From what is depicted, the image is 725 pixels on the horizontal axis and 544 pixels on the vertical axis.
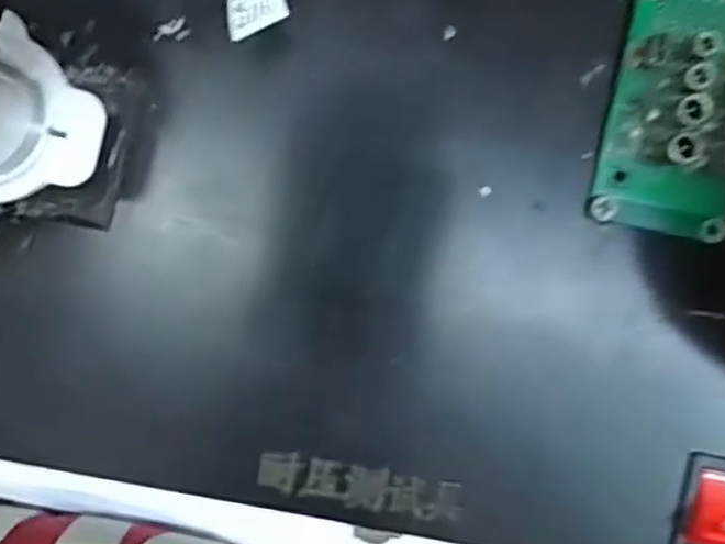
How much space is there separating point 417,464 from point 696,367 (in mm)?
156

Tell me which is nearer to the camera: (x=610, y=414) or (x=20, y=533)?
(x=20, y=533)

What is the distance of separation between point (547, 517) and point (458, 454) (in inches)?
2.20

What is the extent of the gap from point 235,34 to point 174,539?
162 mm

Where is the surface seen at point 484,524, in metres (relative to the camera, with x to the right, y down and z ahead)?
(0.059, 0.121, 0.372)

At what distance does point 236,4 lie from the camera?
0.562ft

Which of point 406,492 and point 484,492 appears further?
point 484,492

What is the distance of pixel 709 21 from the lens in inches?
8.77

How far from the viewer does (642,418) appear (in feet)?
1.047

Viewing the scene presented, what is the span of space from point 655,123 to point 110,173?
0.500ft

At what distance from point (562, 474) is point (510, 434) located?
34mm

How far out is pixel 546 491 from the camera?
35.1 centimetres

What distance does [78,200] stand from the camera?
208 millimetres

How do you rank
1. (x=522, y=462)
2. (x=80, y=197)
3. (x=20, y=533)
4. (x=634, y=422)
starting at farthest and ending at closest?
(x=522, y=462), (x=634, y=422), (x=20, y=533), (x=80, y=197)

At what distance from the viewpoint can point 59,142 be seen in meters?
0.173

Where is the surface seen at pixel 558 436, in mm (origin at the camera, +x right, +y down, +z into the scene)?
(89, 75, 353)

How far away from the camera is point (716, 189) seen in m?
0.224

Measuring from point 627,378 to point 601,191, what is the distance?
133mm

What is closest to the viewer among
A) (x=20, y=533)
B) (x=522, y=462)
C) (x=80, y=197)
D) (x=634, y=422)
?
(x=80, y=197)

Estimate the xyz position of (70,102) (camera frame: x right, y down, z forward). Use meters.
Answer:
(-0.066, -0.038, 0.174)

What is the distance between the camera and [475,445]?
385 mm

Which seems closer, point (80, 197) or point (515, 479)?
point (80, 197)

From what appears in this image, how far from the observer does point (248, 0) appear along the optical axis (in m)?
0.173
